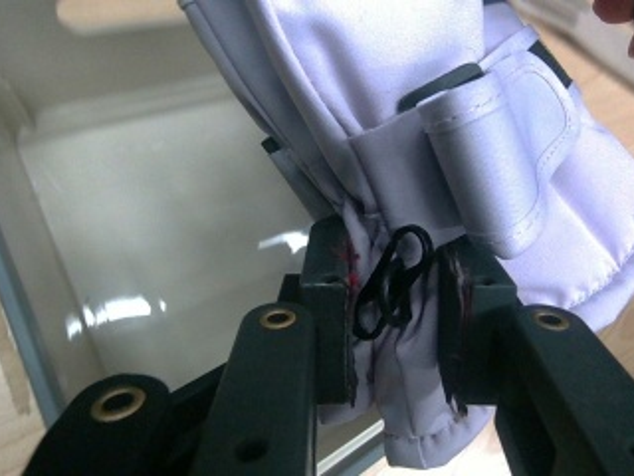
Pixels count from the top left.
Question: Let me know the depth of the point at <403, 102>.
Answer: In this image, the depth of the point at <403, 102> is roughly 9 cm.

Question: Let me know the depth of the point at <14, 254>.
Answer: In this image, the depth of the point at <14, 254> is roughly 16 cm.

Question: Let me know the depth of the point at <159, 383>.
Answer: In this image, the depth of the point at <159, 383> is roughly 6 cm.

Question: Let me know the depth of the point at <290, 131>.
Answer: In this image, the depth of the point at <290, 131> is roughly 9 cm.

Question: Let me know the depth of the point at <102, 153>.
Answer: In this image, the depth of the point at <102, 153> is roughly 27 cm.

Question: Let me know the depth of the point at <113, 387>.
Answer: In this image, the depth of the point at <113, 387> is roughly 6 cm.

